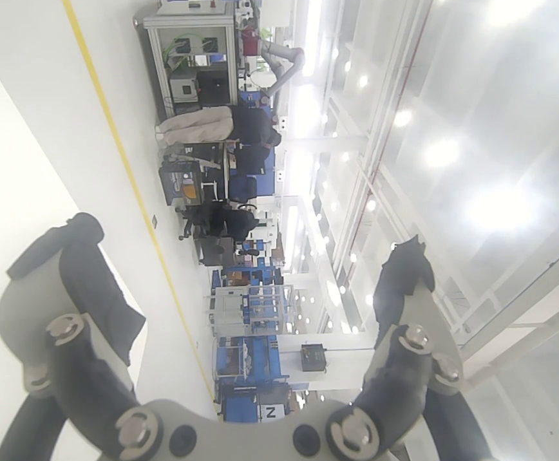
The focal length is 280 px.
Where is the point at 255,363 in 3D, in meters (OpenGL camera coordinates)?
(-0.507, -2.600, -5.501)

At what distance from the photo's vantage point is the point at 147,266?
2443 millimetres

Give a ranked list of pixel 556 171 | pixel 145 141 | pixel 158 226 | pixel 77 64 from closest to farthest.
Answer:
1. pixel 77 64
2. pixel 145 141
3. pixel 158 226
4. pixel 556 171

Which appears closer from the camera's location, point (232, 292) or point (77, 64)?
point (77, 64)

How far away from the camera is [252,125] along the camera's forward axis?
2859 mm

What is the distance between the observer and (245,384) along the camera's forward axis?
17.420 feet

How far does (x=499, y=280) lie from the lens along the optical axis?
4.104m

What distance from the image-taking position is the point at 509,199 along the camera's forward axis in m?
3.778

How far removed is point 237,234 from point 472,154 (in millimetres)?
3459

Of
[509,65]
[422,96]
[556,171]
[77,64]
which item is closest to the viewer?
[77,64]

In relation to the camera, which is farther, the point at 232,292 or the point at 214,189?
the point at 232,292

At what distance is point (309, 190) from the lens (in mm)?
6767

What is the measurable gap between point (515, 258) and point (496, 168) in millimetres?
1137

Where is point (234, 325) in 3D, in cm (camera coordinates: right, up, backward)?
(-93.8, -190.0, -558.2)

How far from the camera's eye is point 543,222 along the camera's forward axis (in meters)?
3.438

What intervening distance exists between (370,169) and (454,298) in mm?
2839

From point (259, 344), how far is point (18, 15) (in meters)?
5.597

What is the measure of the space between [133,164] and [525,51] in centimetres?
423.6

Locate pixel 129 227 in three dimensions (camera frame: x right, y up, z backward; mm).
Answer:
(-1169, 18, -2110)

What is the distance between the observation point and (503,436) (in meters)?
4.594

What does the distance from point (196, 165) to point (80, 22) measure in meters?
1.475

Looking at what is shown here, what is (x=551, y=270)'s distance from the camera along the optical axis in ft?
10.979
